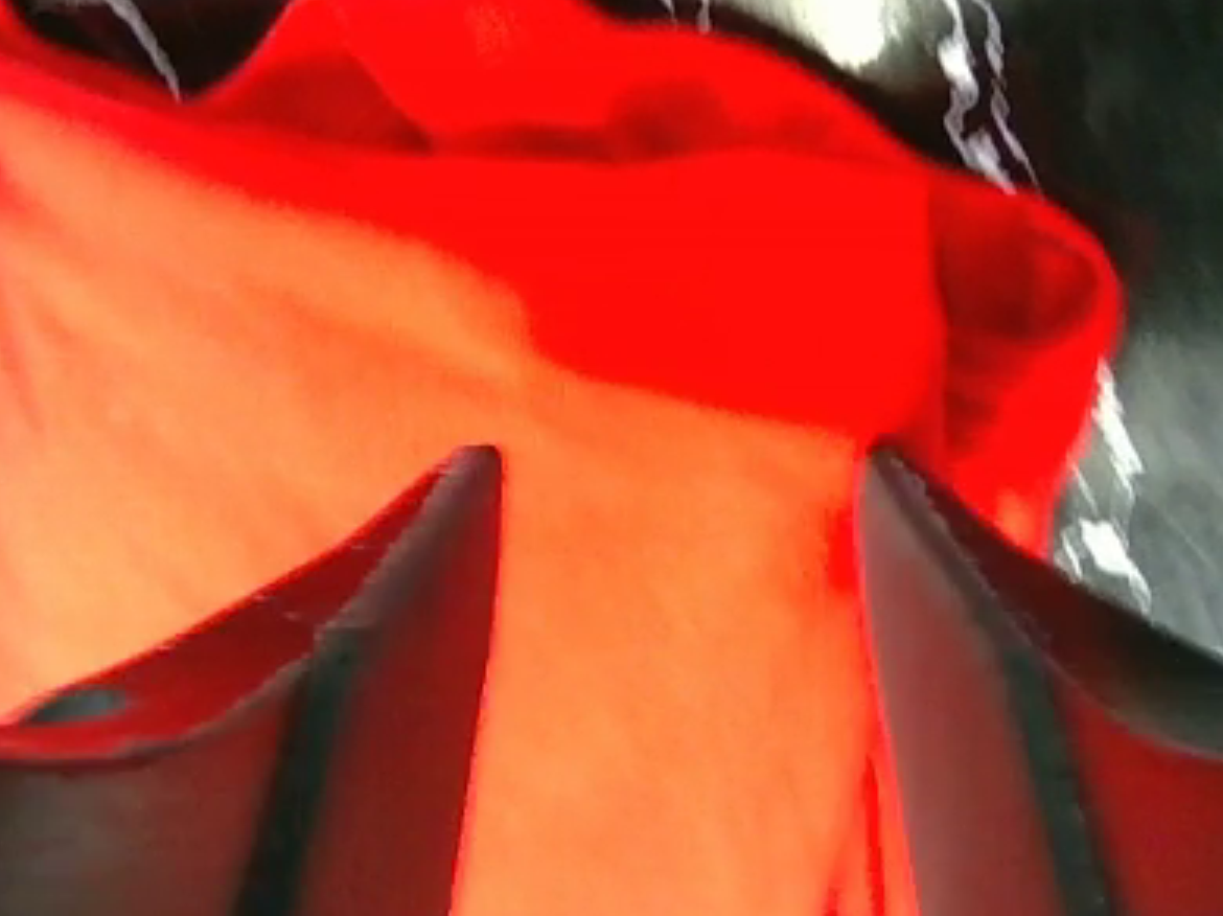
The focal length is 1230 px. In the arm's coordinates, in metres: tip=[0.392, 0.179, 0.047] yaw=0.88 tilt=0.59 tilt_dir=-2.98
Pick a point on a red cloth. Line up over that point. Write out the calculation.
Red cloth: pixel (619, 274)
Going straight down, the gripper lands at: (701, 451)
Error right in the picture ≈ -0.014 m
Error up in the picture ≈ 0.020 m
Picture right, in the arm's axes = (cos(yaw), sin(yaw)) = (cos(0.88), sin(0.88)) = (0.637, 0.771)
Picture up, in the arm's axes = (-sin(yaw), cos(yaw)) = (-0.771, 0.637)
Move = error right × picture right + error up × picture up = -0.014 × (0.637, 0.771) + 0.020 × (-0.771, 0.637) = (-0.024, 0.002) m
Goal = tip + move = (0.392, 0.179) + (-0.024, 0.002) = (0.368, 0.181) m
Distance to move = √((-0.024)² + 0.002²) = 0.024 m
Lined up to begin with (within 0.02 m)? 0.024 ≥ 0.02, so no
